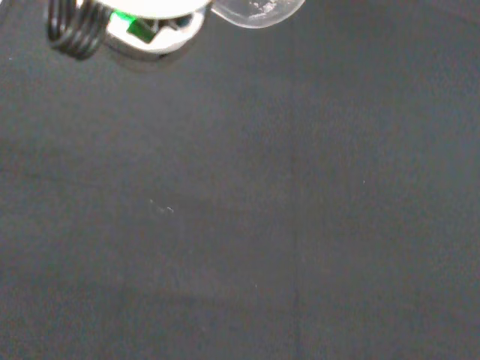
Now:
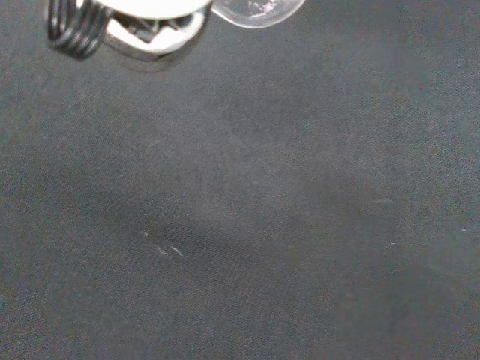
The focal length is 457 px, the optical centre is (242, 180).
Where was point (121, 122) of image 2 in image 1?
[129, 140]
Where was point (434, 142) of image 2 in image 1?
[317, 140]
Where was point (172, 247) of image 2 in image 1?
[167, 207]
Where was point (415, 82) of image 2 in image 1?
[304, 104]
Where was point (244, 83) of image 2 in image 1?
[199, 112]
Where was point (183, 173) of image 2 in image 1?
[169, 167]
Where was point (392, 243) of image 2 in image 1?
[295, 198]
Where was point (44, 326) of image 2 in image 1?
[105, 251]
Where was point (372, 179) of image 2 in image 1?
[281, 163]
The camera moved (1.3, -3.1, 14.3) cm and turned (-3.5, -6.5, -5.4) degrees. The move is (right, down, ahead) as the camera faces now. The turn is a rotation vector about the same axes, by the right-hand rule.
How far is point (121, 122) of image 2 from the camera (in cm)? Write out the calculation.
Same point in image 1: (129, 140)
Lens distortion: small
Without the rotation = (129, 140) rotated by (3.5, 6.5, 5.4) degrees = (187, 105)
Disparity in x = 187 − 121 = 66 px
Pixels from centre = 187 − 242 = -55 px
Depth = (focal length × move right − pixels from centre × move ahead) / disparity = (457 × 1.3 − (-55) × 14.3) / 66 = (594.1 − (-786.5)) / 66 = 1380.6 / 66 = 20.9 cm
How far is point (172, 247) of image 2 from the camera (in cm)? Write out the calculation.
Same point in image 1: (167, 207)
Lens distortion: small
Without the rotation = (167, 207) rotated by (3.5, 6.5, 5.4) degrees = (219, 174)
Disparity in y = 174 − 247 = -73 px
Pixels from centre = 174 − 180 = -6 px
Depth = (focal length × move down − pixels from centre × move ahead) / disparity = (457 × (-3.1) − (-6) × 14.3) / (-73) = (-1416.7 − (-85.8)) / (-73) = -1330.9 / (-73) = 18.2 cm
